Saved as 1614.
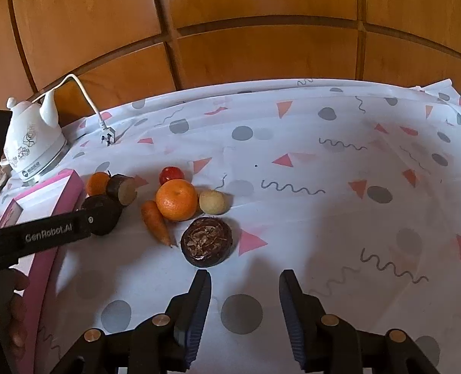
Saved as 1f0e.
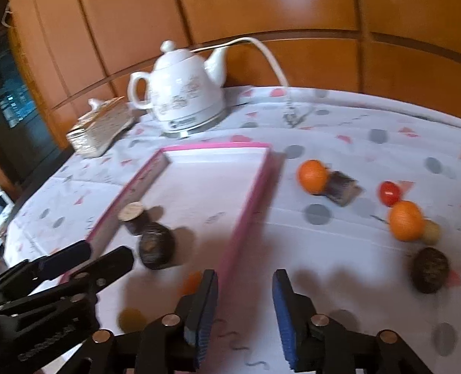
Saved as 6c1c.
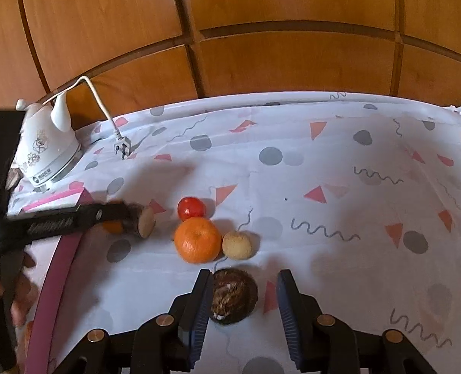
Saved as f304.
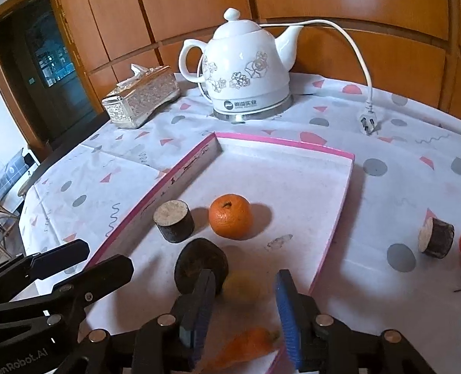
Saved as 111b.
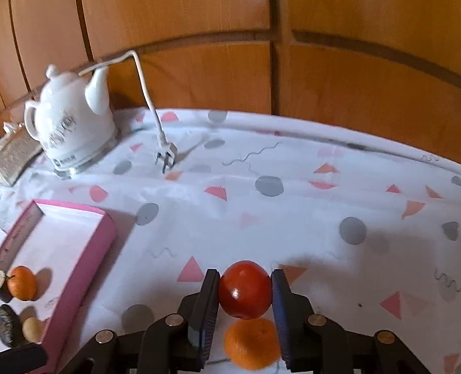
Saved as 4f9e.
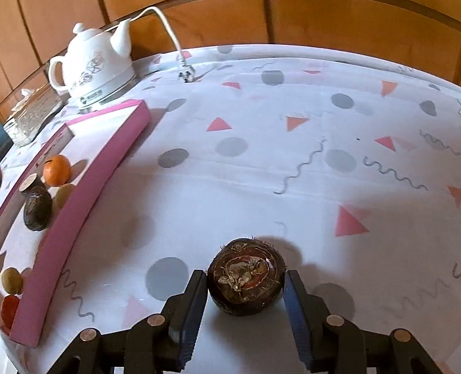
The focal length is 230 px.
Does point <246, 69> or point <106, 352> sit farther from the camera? I'd go with point <246, 69>.
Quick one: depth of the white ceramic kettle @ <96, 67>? It's about 34.6 centimetres away.
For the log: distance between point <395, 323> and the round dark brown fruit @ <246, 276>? Somewhere around 9.7 centimetres.
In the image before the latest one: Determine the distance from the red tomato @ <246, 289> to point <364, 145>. roughly 29.5 centimetres
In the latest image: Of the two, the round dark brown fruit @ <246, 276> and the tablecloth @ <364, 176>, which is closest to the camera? It looks like the round dark brown fruit is nearer.
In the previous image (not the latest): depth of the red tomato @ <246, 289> Depth: 10.2 centimetres.
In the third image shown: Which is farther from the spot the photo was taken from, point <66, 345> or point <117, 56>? It's point <117, 56>.
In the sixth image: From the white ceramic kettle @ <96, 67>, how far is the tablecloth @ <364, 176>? It comes to 46.1 centimetres.
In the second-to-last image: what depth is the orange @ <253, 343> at I'd say 11.9 centimetres.
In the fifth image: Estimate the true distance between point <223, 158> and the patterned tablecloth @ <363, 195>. Somewhere around 18.1 centimetres.
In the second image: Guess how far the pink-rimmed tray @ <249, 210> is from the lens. Roughly 23.4 centimetres from the viewpoint.
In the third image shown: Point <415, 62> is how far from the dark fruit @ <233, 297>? About 51.0 centimetres apart.
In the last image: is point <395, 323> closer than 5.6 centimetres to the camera No.
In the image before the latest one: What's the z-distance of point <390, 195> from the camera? 20.6 centimetres.
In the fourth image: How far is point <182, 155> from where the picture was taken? I'd estimate 33.9 centimetres.
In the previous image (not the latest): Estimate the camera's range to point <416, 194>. Its depth is about 23.0 centimetres.
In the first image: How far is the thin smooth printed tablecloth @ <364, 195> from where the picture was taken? The camera is 21.7 centimetres from the thin smooth printed tablecloth @ <364, 195>.
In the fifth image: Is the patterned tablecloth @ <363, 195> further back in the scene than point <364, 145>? No.
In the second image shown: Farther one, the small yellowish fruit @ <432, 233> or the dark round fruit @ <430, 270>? The small yellowish fruit, I'd say.
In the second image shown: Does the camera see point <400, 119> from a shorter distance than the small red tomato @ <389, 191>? No.
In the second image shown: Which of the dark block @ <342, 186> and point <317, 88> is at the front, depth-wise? It's the dark block @ <342, 186>.
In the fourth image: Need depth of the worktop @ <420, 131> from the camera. Maybe 27.2 centimetres.
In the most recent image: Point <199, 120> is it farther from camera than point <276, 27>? No.
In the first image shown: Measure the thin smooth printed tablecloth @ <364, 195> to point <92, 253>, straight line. 29.1 centimetres or so.
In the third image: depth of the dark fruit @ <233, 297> I'd say 15.0 centimetres.
